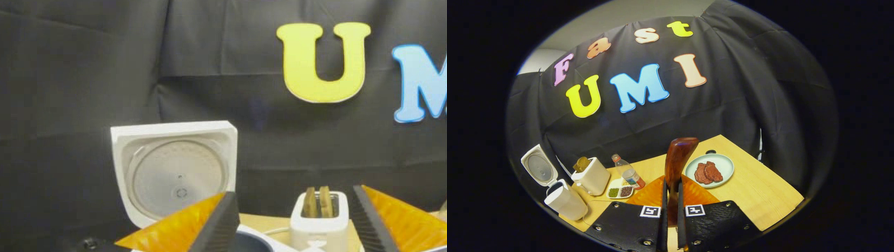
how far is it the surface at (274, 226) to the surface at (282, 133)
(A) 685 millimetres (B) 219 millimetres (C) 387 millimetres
(C)
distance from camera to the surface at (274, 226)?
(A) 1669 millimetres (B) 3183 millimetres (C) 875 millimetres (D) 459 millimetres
(C)
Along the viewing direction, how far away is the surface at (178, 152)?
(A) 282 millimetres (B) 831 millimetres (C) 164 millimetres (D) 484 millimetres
(D)
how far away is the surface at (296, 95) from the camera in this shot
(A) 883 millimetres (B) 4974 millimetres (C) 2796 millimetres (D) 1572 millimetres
(A)
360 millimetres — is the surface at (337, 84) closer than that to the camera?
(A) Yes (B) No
(B)
